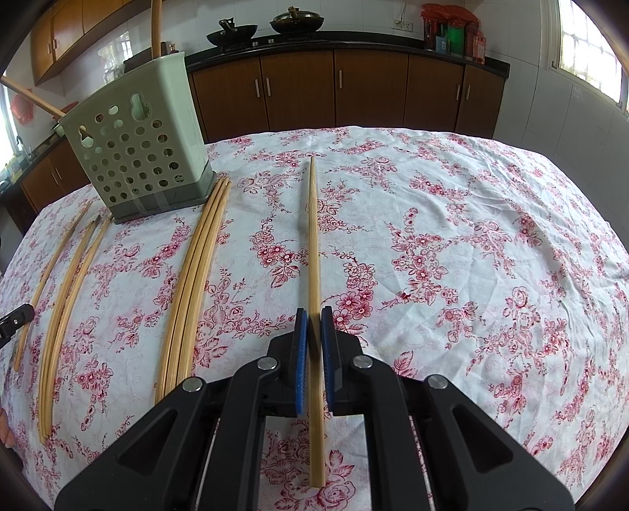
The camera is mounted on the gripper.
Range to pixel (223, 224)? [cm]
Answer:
18.7
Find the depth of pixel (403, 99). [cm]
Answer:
110.9
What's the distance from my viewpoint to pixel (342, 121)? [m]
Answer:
1.221
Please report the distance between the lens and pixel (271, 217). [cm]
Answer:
18.9
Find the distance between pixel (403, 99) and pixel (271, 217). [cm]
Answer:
136.8
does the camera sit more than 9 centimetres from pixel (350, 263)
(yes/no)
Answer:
yes
